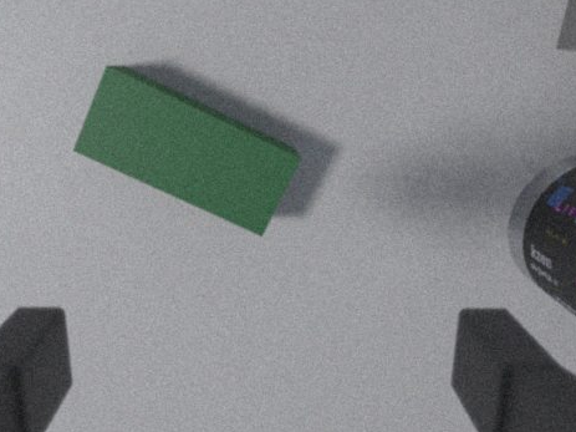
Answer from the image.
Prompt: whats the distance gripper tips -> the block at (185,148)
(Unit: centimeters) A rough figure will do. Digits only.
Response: 12

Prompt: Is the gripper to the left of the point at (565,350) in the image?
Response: yep

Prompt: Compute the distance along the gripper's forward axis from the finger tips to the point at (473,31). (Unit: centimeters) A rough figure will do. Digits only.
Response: 15

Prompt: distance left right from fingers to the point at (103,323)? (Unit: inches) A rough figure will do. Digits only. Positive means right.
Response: -3

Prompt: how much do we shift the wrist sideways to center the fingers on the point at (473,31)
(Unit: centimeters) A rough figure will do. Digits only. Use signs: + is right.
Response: +9

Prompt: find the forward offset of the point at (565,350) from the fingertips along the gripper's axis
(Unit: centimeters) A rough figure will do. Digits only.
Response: 15

